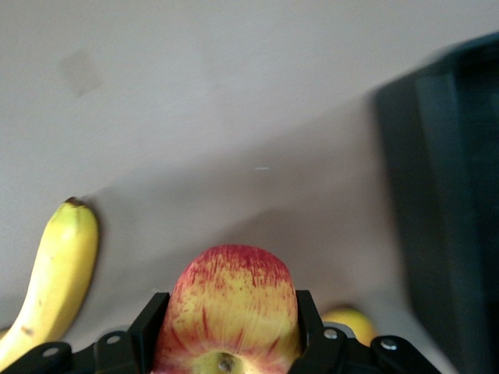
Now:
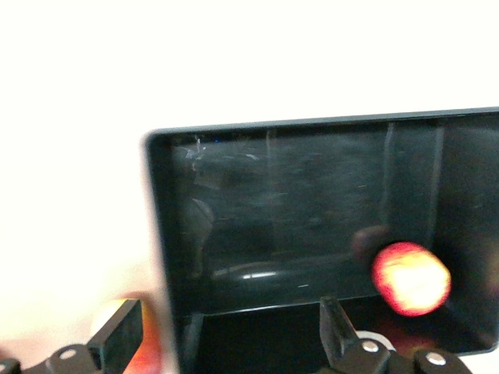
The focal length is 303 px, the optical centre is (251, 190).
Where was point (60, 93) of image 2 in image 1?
[239, 71]
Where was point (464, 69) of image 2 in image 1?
out of view
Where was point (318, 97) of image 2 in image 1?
out of view
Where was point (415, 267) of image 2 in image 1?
out of view
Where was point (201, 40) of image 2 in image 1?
out of view
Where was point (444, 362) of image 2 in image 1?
on the gripper
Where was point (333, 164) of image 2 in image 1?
out of view
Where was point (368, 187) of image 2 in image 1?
out of view
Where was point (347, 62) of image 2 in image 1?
out of view
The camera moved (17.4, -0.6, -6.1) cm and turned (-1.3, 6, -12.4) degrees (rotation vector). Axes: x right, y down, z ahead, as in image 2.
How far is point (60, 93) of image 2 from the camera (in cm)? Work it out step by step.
In image 1: (239, 71)
Lens distortion: small
Without the rotation = (239, 71) rotated by (1.3, -6, 12.4) degrees = (234, 59)
Parallax in x = 234 - 60 = 174 px
Pixels from centre = 234 - 251 = -17 px
Depth = (focal length * move right - pixels from centre * move ahead) / parallax = (303 * 17.4 - (-17) * (-6.1)) / 174 = (5272.2 - 103.7) / 174 = 5168.5 / 174 = 29.7 cm
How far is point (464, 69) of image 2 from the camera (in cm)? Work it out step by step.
In image 1: out of view, so can't triangulate
Depth: about 32.6 cm
